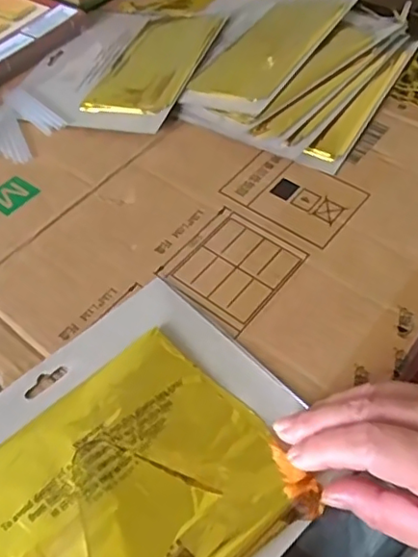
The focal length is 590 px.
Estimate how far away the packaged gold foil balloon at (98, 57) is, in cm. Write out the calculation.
Opposite edges: (33, 96), (177, 97)
Actual span ≈ 13.5 cm
Span in pixels = sqrt((177 - 33)^2 + (97 - 96)^2) = 144 px
Distance = focal length * actual span / span in pixels = 590 * 13.5 / 144 = 55.3 cm
